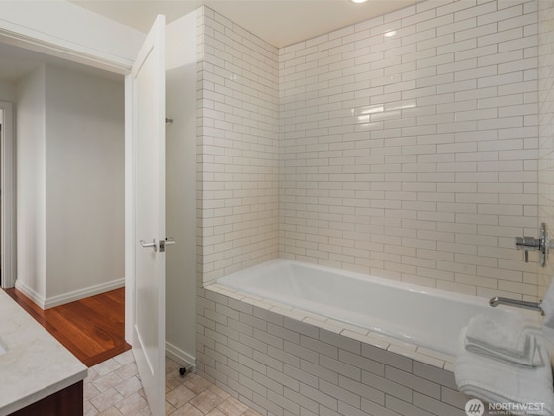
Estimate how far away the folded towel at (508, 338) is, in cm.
102.6
